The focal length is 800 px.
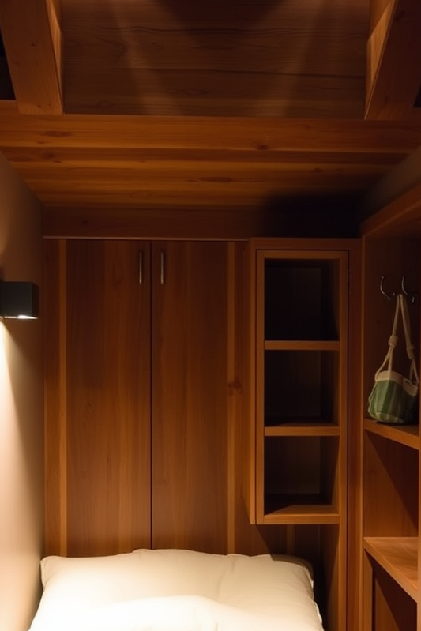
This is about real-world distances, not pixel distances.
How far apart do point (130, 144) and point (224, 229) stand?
1193mm

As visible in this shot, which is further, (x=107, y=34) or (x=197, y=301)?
(x=197, y=301)

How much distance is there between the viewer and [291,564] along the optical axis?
136 inches

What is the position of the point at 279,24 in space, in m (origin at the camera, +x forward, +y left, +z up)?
(2.29, -0.19, 0.78)

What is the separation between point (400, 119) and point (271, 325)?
63.3 inches

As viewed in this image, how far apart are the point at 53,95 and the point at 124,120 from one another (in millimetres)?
214

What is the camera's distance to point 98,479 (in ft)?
12.1

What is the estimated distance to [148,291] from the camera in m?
3.76

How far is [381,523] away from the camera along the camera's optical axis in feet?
10.7

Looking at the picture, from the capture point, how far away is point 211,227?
3741 mm

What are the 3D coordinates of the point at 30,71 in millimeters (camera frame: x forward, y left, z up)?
(2130, 452, 606)

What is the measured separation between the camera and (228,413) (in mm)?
3746

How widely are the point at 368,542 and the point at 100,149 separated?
71.9 inches

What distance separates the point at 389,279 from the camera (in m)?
3.30

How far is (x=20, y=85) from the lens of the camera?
2.17m

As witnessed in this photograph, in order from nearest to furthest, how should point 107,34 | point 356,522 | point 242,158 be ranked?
point 107,34
point 242,158
point 356,522

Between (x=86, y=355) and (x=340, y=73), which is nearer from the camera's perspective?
(x=340, y=73)

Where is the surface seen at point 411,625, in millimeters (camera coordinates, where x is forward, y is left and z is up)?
(3204, -843, -1290)

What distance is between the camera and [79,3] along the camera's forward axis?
2271 mm

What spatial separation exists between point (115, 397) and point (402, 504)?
1.39 m

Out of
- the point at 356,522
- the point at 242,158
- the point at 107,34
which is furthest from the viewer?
the point at 356,522

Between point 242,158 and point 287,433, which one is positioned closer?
point 242,158

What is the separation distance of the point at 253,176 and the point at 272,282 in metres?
0.82
